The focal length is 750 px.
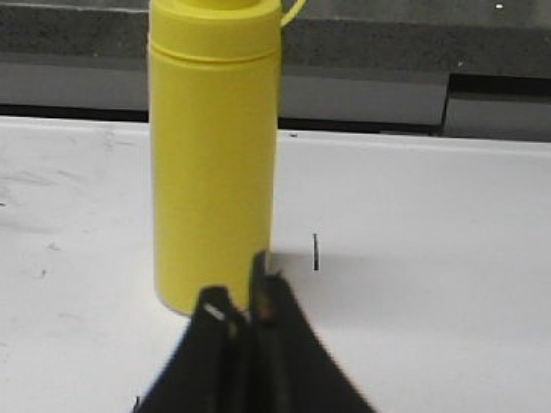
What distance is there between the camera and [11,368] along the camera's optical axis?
358 mm

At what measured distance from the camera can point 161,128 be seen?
0.341 m

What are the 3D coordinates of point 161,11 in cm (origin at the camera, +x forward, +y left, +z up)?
(31.5, 4.9, 8.4)

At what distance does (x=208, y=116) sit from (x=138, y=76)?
268 millimetres

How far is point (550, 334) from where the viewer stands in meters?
0.405

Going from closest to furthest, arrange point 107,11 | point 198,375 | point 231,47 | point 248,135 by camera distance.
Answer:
point 198,375 < point 231,47 < point 248,135 < point 107,11

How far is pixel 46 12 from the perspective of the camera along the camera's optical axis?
0.540 m

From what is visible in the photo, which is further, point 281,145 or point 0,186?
point 281,145

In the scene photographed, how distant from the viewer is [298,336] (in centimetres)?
9.6

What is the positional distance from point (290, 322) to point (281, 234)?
14.53 inches

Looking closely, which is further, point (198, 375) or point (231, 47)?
point (231, 47)

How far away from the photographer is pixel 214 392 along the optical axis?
0.274 feet

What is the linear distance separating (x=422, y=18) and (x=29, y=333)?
352mm

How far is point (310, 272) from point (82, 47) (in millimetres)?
258

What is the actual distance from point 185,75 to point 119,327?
0.142m

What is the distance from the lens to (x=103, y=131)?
577mm

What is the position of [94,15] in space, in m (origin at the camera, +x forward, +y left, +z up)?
(0.540, 0.134, 0.141)

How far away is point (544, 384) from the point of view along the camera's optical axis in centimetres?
37.3

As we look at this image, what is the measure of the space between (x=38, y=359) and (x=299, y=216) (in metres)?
0.192

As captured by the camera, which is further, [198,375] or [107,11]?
[107,11]

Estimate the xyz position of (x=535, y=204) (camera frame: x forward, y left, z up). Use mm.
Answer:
(516, -173, 2)

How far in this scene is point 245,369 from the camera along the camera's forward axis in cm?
9.3

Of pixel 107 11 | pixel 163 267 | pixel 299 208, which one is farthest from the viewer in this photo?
pixel 107 11
